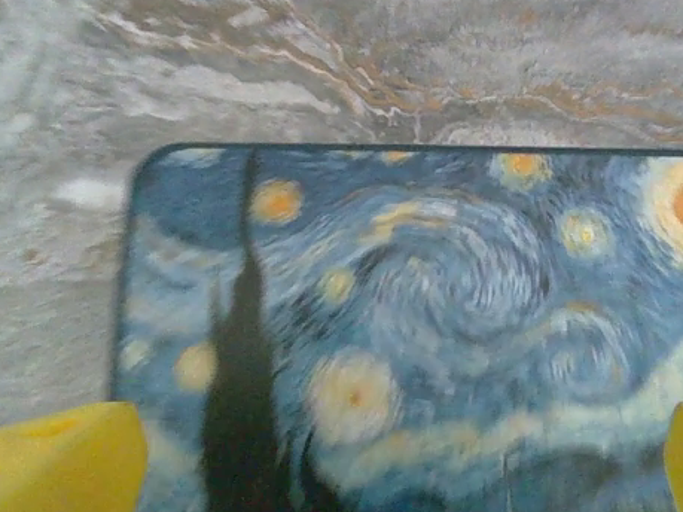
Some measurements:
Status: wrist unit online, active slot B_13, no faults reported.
1. So how far away from us is pixel 159,405 in this picture in centimeters?
approx. 15.1 cm
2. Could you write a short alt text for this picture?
A flat, dark-edged item printed with a swirling Starry Night design lies on a grey marbled surface between yellow gripper tips.
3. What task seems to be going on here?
Possibly lining up to handle the printed mat-like item
4. Can you tell how far the spot located at 359,8 is from the camera in centimeters?
approx. 25.2 cm
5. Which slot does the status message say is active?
B_13
6. Could you estimate how far pixel 176,472 is from the camera in centimeters?
approx. 14.8 cm
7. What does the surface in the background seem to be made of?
Grey, veined stone or a stone-look material
8. Depth of pixel 549,398 from the viewer in centimeters?
approx. 14.9 cm
